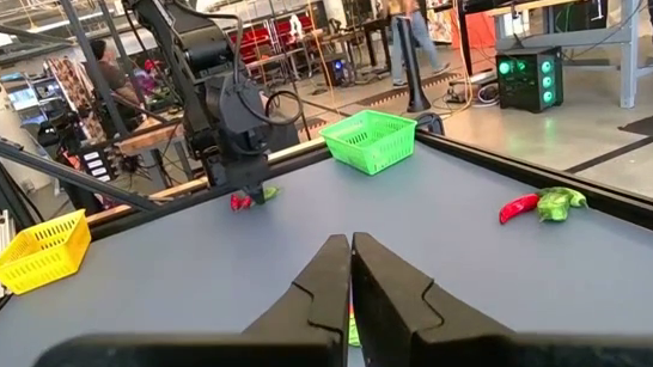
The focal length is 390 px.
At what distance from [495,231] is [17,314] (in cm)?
65.7

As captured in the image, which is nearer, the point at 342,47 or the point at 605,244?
the point at 605,244

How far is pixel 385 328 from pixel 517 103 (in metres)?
3.386

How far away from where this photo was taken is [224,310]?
426mm

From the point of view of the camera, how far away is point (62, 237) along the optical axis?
71.4 cm

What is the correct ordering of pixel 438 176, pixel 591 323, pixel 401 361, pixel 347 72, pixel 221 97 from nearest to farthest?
pixel 401 361 < pixel 591 323 < pixel 221 97 < pixel 438 176 < pixel 347 72

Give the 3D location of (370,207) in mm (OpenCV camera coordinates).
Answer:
(61, 34, 556)

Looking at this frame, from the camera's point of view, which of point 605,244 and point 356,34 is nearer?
point 605,244

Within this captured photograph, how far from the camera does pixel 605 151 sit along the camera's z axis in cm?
210.5

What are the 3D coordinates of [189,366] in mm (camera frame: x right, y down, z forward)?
(-13, 17, 34)

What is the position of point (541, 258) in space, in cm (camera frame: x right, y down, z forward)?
(19.2, 6.7, 35.4)

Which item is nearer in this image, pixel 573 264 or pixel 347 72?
pixel 573 264

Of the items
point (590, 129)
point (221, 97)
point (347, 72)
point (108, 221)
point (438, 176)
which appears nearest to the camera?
point (221, 97)

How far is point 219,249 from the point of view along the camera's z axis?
1.866 feet

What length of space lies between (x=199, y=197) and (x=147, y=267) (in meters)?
0.226

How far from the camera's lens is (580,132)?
7.879ft

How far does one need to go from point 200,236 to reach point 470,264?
0.433m

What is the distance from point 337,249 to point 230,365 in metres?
0.061

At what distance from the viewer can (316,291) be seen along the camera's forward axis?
0.071 metres

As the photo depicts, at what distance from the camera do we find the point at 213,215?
0.696 m

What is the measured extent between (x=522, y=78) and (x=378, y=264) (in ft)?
10.871

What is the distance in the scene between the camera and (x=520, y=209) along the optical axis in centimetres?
43.1

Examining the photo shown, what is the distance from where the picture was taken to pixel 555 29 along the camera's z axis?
3051mm
